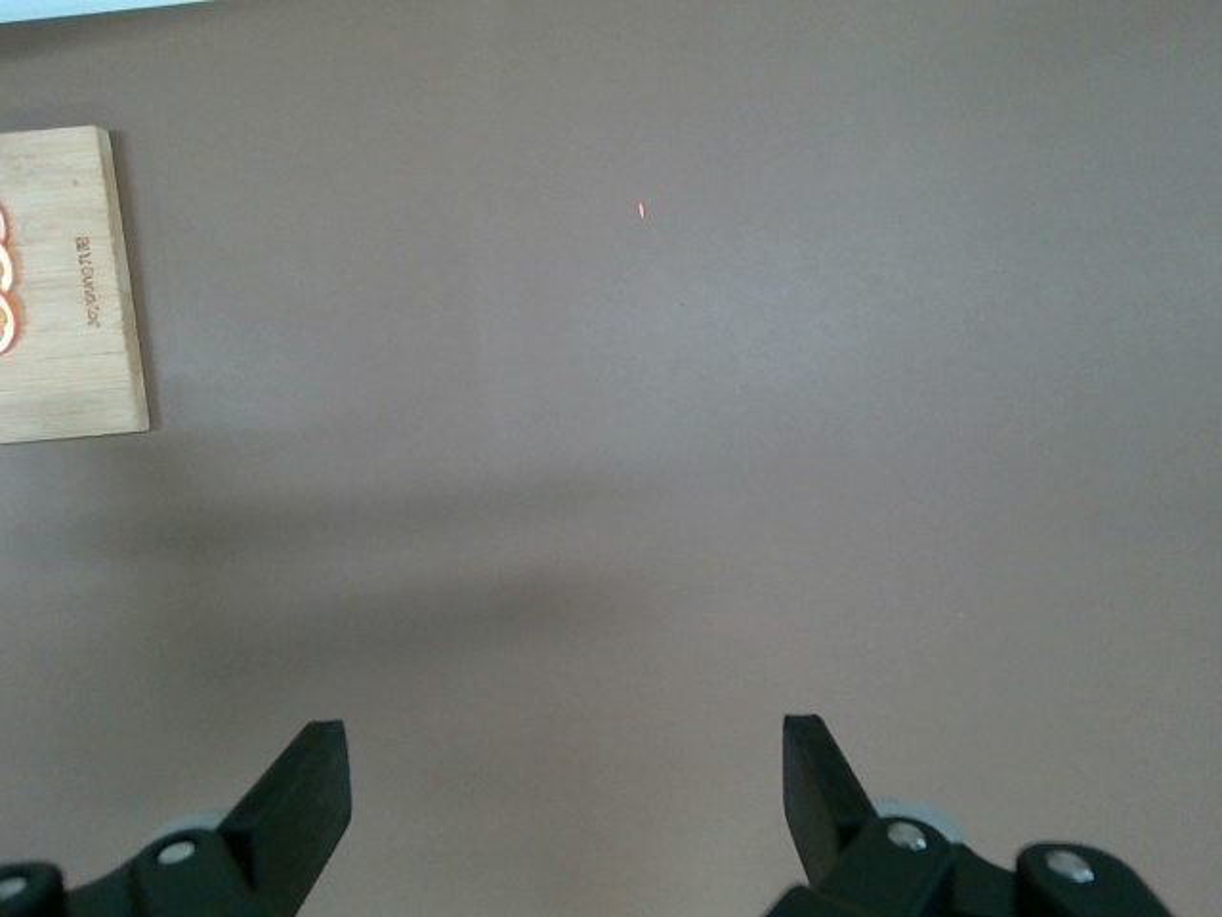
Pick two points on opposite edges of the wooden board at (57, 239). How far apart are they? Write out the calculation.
Actual size ≈ 23.7 cm
Edges: (47, 130), (75, 436)
Size in pixels = sqrt((75 - 47)^2 + (436 - 130)^2) = 307 px
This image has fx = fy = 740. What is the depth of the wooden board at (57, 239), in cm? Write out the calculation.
Distance from the camera = focal length * actual size / size in pixels = 740 * 23.7 / 307 = 57.1 cm
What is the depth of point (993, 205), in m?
0.567
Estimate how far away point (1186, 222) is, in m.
0.563
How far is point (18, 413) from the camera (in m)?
0.585
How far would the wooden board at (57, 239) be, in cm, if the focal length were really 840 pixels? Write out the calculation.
Distance from the camera = focal length * actual size / size in pixels = 840 * 23.7 / 307 = 64.8 cm
